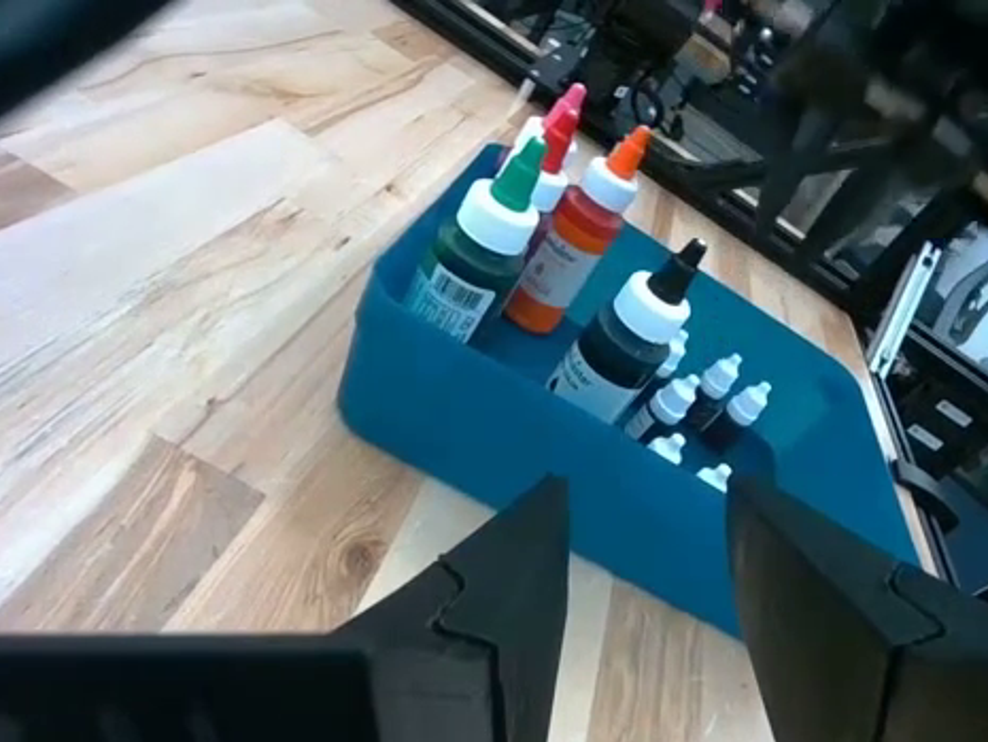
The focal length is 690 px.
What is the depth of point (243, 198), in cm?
33.5
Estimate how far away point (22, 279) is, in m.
0.237
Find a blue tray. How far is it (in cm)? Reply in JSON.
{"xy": [447, 402], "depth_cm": 24.7}
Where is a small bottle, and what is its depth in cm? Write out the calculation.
Location: (721, 375)
Opposite edges: (693, 428), (728, 358)
Size in pixels = sqrt((728 - 693)**2 + (428 - 358)**2) = 78 px
True size ~ 4.5 cm
Distance = focal length * true size / size in pixels = 690 * 4.5 / 78 = 39.8 cm
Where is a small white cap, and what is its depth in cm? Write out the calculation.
Location: (498, 226)
Opposite edges: (463, 198), (527, 239)
Size in pixels = sqrt((527 - 463)**2 + (239 - 198)**2) = 76 px
True size ~ 2.7 cm
Distance = focal length * true size / size in pixels = 690 * 2.7 / 76 = 24.5 cm
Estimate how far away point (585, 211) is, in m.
0.345
